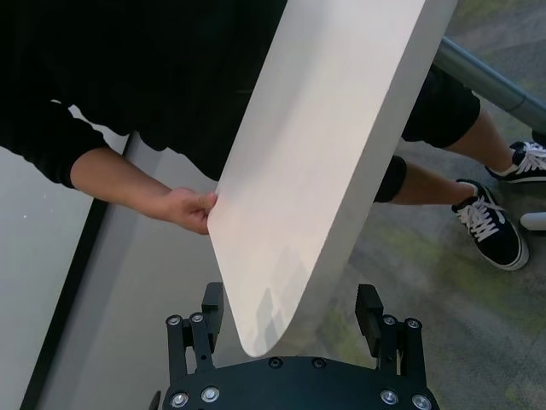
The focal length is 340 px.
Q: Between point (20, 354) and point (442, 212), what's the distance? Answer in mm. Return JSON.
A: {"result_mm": 1690}
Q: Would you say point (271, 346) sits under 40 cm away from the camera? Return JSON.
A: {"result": true}
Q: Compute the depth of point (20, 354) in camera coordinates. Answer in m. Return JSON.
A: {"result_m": 1.336}
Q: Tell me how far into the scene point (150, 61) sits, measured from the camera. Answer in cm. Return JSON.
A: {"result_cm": 51.8}
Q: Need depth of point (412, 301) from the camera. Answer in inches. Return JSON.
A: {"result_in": 42.5}
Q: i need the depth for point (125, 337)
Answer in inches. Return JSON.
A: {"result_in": 57.1}
